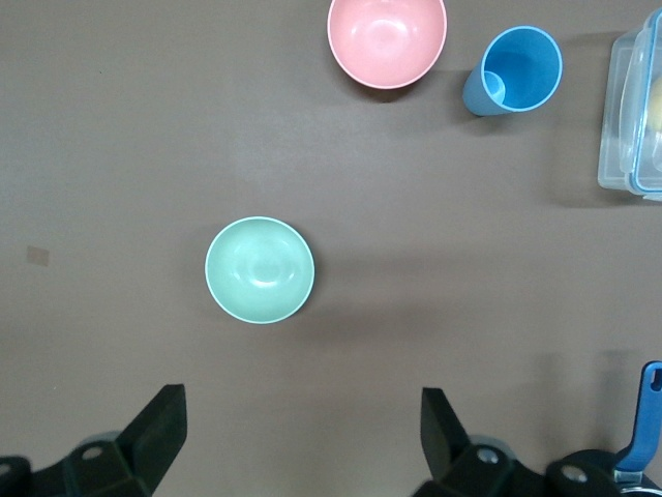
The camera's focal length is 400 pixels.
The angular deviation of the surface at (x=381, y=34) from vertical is 87°.
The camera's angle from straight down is 9°.
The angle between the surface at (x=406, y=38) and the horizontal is 22°.
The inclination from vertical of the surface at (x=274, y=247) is 81°.
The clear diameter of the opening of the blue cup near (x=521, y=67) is 2.9 inches.
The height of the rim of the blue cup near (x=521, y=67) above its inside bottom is 4.1 inches.
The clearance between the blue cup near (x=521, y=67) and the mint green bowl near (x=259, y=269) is 10.1 inches.
